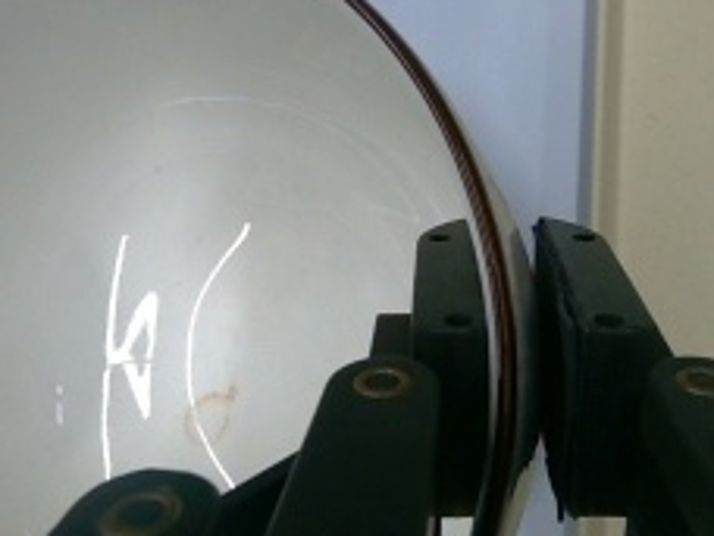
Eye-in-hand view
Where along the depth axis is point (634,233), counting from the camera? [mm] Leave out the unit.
224
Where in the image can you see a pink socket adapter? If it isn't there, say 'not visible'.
not visible
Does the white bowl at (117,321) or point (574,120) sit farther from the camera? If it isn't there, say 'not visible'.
point (574,120)
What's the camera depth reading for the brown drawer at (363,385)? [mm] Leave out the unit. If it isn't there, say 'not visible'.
not visible
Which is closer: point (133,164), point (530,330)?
point (530,330)
